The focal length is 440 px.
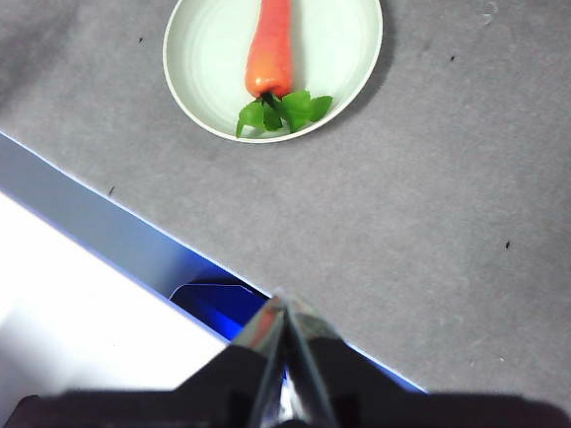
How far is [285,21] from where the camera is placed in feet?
1.31

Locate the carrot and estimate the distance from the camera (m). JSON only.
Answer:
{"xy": [270, 43], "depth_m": 0.382}

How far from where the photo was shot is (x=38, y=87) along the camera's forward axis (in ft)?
1.53

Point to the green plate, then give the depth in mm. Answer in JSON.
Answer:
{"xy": [209, 53], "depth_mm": 434}

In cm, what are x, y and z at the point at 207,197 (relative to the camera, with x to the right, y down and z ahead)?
(-7.1, -1.5, 40.5)

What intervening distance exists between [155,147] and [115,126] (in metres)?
0.05

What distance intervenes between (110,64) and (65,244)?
18.6 cm

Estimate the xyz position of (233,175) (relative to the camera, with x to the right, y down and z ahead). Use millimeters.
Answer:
(-48, -36, 405)

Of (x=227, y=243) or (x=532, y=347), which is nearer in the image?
(x=532, y=347)

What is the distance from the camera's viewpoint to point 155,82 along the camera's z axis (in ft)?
1.45

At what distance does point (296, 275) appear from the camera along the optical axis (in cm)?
37.4

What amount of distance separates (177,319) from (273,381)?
0.30 meters

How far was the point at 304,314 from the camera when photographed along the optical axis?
4.56 inches

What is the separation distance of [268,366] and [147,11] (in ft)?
1.50

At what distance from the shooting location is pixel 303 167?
0.39m

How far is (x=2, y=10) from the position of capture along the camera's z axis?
498mm

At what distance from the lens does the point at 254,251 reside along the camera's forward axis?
385mm

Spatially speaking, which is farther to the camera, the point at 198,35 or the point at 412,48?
the point at 198,35
